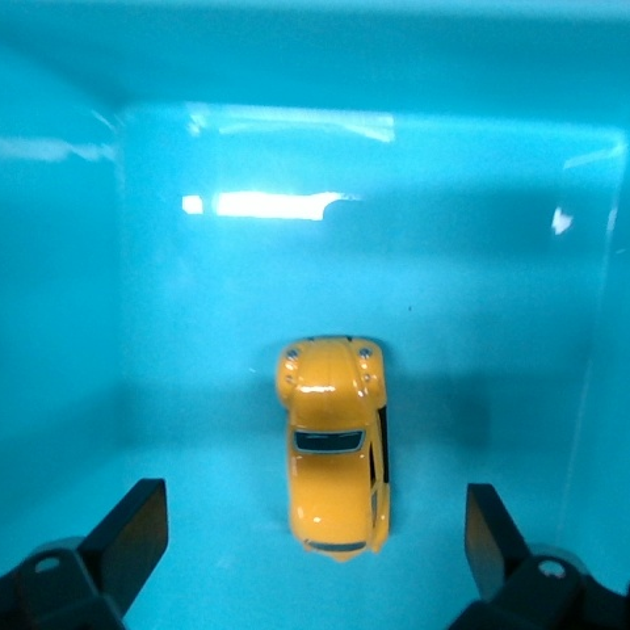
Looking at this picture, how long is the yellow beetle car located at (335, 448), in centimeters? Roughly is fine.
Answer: 10
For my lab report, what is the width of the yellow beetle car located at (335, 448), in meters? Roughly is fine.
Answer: 0.04
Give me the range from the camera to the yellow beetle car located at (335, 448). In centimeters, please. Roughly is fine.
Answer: 21
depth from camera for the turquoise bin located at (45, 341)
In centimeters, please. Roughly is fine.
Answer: 19
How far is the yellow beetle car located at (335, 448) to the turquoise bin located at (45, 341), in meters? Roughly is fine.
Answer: 0.12
